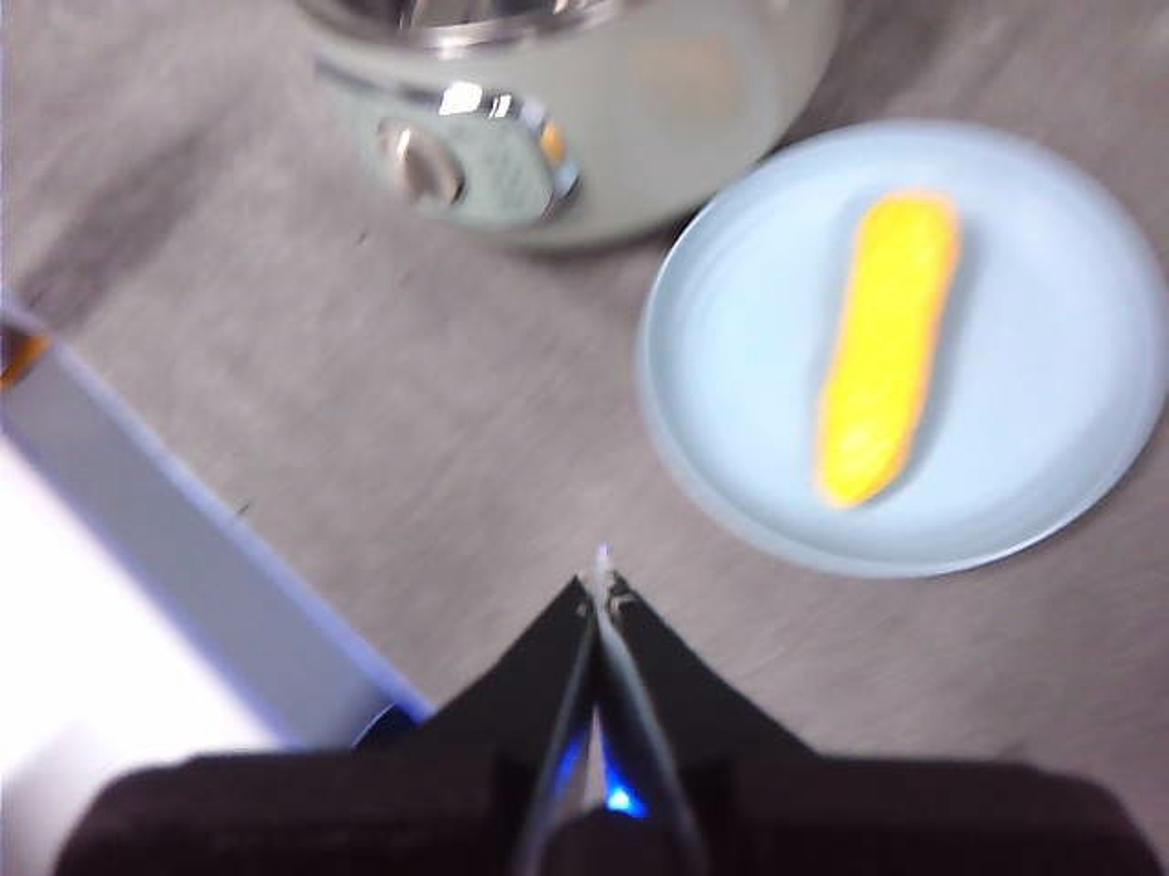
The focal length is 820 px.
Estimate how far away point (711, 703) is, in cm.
8.9
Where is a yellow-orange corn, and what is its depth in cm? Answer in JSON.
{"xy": [886, 344], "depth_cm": 32.3}
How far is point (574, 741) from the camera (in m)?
0.10
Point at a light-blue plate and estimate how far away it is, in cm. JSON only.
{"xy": [731, 329], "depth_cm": 37.4}
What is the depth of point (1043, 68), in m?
0.40
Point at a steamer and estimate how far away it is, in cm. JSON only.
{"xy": [567, 110], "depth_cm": 31.2}
